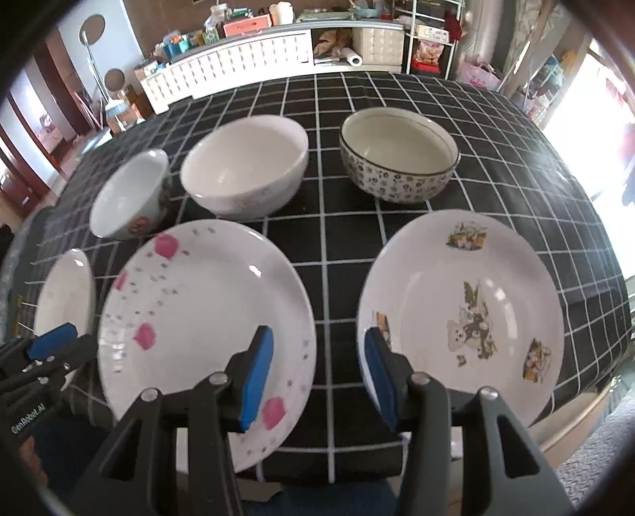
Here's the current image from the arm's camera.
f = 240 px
depth from camera for pixel (320, 393)
15.1 cm
Depth check: which is nearer the camera, pixel (214, 113) or pixel (156, 115)?
Pixel (214, 113)
Compute the depth of pixel (474, 129) in camera coordinates.
26.7 cm
Depth estimate for pixel (399, 461), please.
12.3 cm
the depth at pixel (316, 324)?
17.2 cm
